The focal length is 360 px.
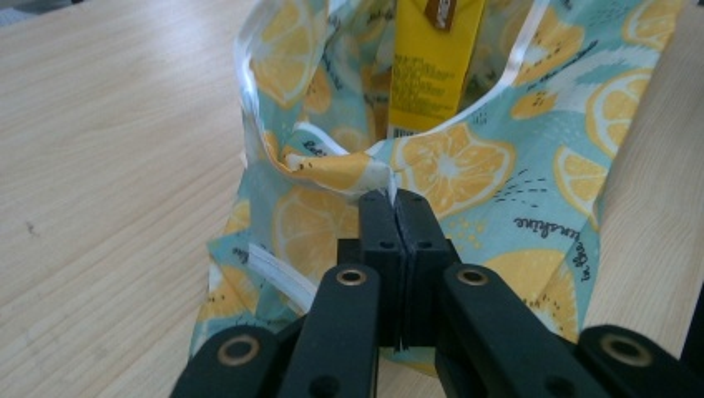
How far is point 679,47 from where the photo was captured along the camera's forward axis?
0.333 metres

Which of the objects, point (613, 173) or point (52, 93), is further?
point (52, 93)

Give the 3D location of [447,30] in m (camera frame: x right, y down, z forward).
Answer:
(0.048, -0.084, 0.178)

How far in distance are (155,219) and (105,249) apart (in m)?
0.030

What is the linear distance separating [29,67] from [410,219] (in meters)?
0.400

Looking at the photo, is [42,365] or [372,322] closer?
[372,322]

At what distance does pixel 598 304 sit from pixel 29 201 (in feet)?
1.089

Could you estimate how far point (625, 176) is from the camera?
0.234 metres

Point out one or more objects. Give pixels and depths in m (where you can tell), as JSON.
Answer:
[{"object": "bag", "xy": [449, 166]}, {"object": "yellow box", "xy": [435, 62], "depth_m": 0.192}]

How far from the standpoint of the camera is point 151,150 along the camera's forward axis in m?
0.251

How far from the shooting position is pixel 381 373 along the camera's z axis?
0.525ft

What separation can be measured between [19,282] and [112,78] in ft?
0.637

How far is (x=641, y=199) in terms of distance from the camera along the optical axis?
0.221 m

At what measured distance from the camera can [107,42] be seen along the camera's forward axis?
34.9 cm

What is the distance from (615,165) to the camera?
0.241 meters

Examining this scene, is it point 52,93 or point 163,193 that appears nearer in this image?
point 163,193

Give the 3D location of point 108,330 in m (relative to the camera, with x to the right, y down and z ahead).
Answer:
(-0.116, 0.064, 0.171)

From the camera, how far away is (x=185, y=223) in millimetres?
212
